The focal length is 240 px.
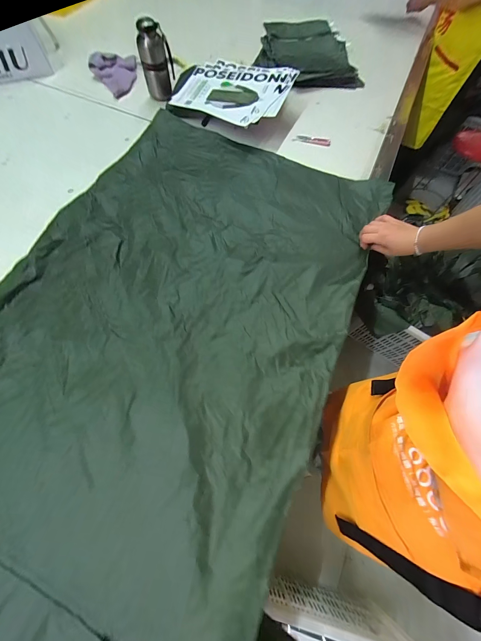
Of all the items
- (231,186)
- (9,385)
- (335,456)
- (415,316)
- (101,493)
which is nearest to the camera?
(101,493)

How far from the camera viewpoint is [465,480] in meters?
0.172

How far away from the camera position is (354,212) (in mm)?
607

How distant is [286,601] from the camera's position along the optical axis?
739mm

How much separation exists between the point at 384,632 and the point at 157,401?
3.345ft

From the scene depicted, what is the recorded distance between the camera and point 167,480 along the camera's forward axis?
1.238 ft

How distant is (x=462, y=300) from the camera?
48.04 inches

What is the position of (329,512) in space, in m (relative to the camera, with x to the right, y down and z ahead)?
(0.221, 0.476, 0.606)

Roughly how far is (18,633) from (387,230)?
86.3 cm

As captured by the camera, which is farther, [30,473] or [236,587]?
[30,473]

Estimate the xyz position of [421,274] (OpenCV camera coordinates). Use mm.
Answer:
(856, -216, 1152)

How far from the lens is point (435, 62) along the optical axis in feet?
3.938

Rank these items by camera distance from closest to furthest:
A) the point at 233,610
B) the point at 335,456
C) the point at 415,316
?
the point at 233,610, the point at 335,456, the point at 415,316

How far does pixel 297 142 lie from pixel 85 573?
105.2 cm

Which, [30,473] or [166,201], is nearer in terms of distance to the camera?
[30,473]

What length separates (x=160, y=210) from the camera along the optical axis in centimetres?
57.8

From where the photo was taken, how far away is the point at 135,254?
54.0 cm

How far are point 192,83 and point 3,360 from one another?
0.918 meters

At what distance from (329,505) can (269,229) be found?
69.6 cm

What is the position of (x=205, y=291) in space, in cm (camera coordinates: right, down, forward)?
(-7.4, -6.1, 51.0)

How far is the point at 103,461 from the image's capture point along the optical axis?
38.4cm

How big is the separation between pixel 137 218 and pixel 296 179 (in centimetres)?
42.5

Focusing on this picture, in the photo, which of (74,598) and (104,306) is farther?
(104,306)
